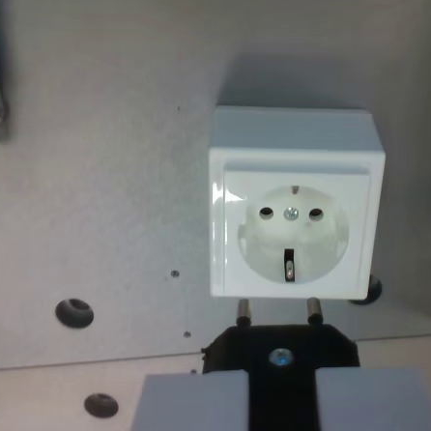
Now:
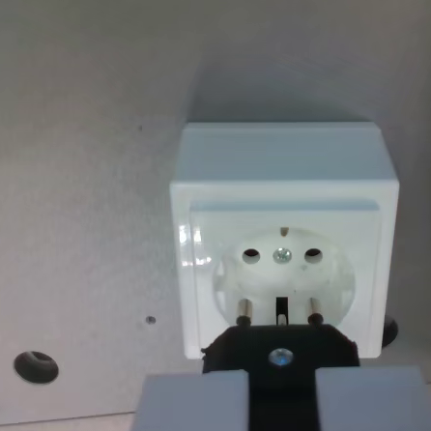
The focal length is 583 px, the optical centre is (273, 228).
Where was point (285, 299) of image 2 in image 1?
[292, 250]
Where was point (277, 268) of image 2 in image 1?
[287, 224]
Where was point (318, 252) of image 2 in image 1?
[320, 212]
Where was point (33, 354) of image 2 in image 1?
[72, 301]
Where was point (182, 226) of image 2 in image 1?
[216, 183]
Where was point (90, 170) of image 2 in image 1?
[134, 143]
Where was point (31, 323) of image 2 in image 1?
[74, 273]
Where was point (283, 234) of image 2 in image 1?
[294, 192]
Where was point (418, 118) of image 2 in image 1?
[403, 109]
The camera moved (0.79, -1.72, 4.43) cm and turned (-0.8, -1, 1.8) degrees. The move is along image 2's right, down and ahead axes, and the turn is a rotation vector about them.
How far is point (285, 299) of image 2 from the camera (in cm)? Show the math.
Match in image 1: (292, 250)
Lens distortion: small
With the camera's turn undone = (292, 250) rotated by (0.8, 1, -1.8) degrees = (303, 241)
Disparity in y = 241 - 299 = -58 px
Pixels from centre = 241 - 228 = 13 px
Depth = (focal length × move down - pixels from centre × move ahead) / disparity = (583 × (-1.72) - 13 × 4.43) / (-58) = (-1002.76 - 57.59) / (-58) = -1060.35 / (-58) = 18.3 cm
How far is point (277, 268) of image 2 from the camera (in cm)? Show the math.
Match in image 1: (287, 224)
Lens distortion: small
With the camera's turn undone = (287, 224) rotated by (0.8, 1, -1.8) degrees = (297, 215)
Disparity in y = 215 - 268 = -53 px
Pixels from centre = 215 - 228 = -13 px
Depth = (focal length × move down - pixels from centre × move ahead) / disparity = (583 × (-1.72) - (-13) × 4.43) / (-53) = (-1002.76 - (-57.59)) / (-53) = -945.17 / (-53) = 17.8 cm
